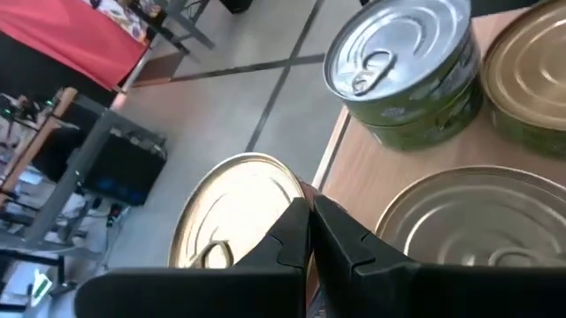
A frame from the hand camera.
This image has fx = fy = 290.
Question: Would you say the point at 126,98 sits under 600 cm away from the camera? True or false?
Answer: True

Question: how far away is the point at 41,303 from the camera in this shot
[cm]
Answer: 272.3 cm

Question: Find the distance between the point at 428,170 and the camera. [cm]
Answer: 18.3 cm

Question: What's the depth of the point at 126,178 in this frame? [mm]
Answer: 2375 mm

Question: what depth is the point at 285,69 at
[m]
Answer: 2.033 m

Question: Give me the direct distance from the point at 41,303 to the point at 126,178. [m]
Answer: 1.623 m

